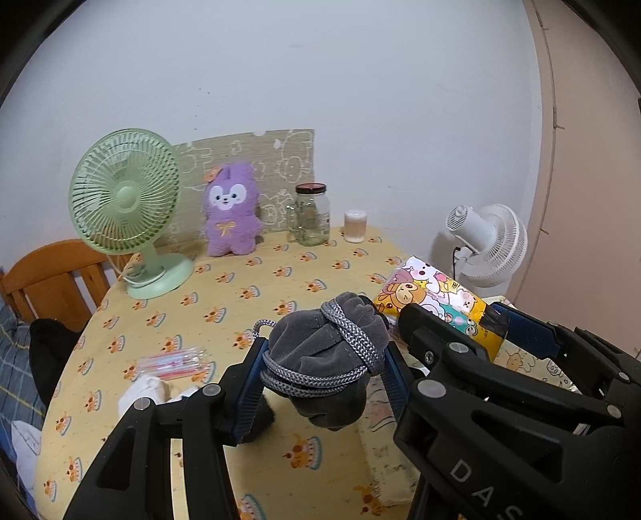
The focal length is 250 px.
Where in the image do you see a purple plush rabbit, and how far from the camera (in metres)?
[231,208], 0.510 metres

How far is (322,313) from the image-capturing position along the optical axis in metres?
0.10

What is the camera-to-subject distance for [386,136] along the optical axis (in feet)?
1.96

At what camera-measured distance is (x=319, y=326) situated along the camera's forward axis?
0.10 meters

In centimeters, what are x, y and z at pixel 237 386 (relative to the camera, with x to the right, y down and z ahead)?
(-3.1, 3.8, 7.9)

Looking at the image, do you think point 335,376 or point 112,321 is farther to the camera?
point 112,321

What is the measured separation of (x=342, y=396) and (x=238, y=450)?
0.19 metres

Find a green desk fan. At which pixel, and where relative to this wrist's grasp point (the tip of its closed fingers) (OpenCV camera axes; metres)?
(126, 208), offset (-0.308, -0.147, 0.154)

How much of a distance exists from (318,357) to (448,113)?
853 mm

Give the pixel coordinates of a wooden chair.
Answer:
(52,276)

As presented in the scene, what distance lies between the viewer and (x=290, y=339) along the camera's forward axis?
0.10 metres

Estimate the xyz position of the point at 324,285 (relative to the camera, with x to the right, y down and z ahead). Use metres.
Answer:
(0.003, 0.009, 0.446)

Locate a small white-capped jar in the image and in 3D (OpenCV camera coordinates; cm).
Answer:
[355,226], at (8.0, -12.9, 58.6)

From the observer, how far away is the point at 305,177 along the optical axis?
0.61 meters

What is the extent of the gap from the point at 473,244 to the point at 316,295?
543 mm

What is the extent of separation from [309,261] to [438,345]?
45.3cm

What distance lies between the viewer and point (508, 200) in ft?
2.68

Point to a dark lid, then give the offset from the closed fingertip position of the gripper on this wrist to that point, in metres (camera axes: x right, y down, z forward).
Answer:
[311, 189], offset (-0.025, -0.234, 0.390)

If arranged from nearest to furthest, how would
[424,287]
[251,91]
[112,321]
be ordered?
[424,287] < [112,321] < [251,91]

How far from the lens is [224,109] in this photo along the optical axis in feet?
1.52

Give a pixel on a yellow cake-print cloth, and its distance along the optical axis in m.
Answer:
[240,288], 0.437 m

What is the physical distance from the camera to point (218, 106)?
0.45 metres

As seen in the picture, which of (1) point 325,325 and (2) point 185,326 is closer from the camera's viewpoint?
(1) point 325,325
